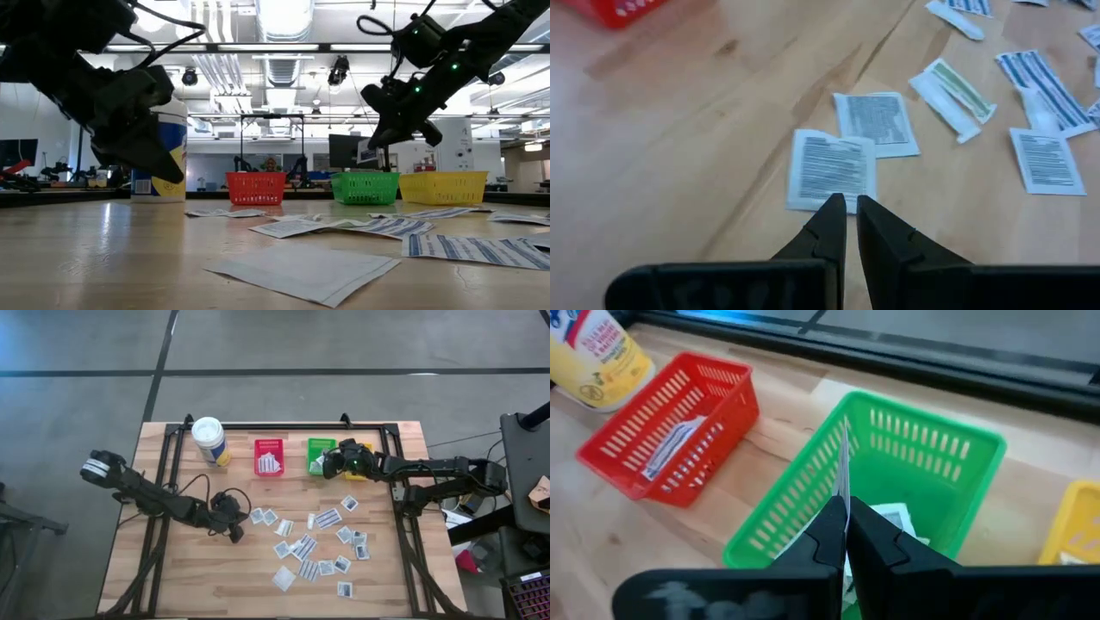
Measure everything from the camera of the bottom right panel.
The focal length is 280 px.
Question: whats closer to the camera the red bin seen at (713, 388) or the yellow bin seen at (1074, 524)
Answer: yellow bin

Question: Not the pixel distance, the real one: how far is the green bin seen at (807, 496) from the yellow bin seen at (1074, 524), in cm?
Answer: 16.2

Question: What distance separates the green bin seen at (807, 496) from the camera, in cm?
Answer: 20.8

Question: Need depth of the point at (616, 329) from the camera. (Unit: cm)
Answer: 34.8

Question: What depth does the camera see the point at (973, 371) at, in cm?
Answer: 24.7

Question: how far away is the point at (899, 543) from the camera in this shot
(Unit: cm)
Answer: 7.1

